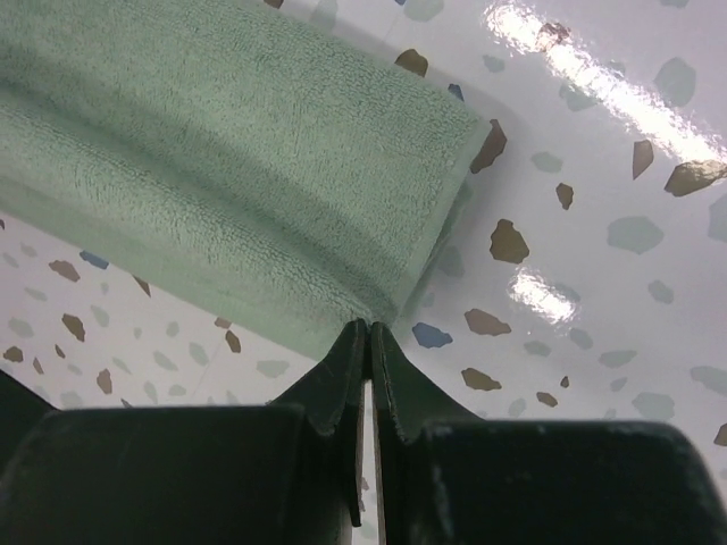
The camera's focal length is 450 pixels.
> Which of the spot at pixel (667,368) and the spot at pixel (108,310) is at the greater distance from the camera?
The spot at pixel (108,310).
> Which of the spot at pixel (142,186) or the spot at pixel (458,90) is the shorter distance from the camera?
That would be the spot at pixel (142,186).
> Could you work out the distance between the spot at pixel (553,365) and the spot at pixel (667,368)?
That's roughly 45 mm.
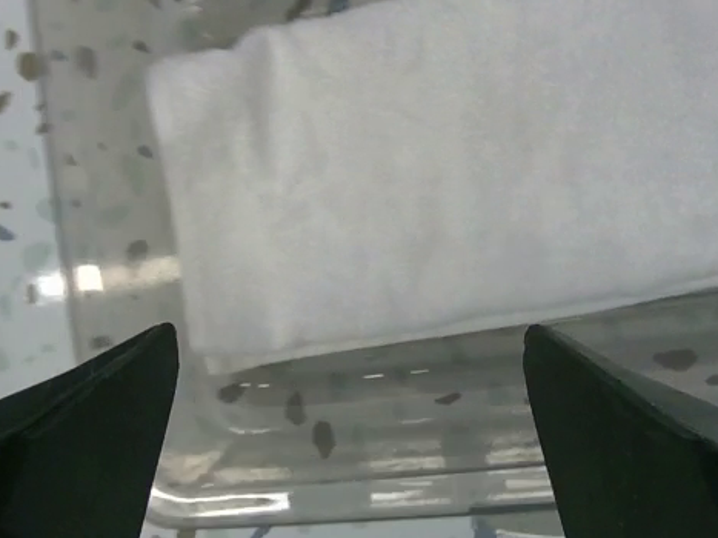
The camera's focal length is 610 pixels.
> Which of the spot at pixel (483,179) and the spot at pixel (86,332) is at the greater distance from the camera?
The spot at pixel (86,332).
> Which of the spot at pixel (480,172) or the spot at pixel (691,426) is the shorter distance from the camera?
That would be the spot at pixel (691,426).
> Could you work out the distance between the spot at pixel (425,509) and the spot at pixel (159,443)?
That's roughly 239 mm.
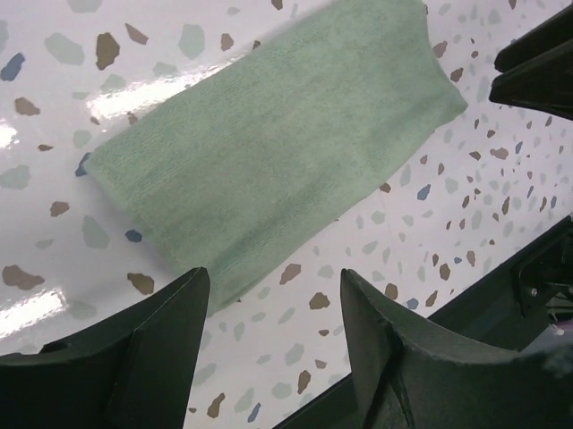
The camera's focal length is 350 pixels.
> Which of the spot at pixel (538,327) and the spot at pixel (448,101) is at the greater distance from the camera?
The spot at pixel (538,327).
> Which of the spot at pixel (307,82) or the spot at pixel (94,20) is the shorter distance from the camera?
That would be the spot at pixel (94,20).
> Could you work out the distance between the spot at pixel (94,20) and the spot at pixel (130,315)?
That's roughly 182 mm.
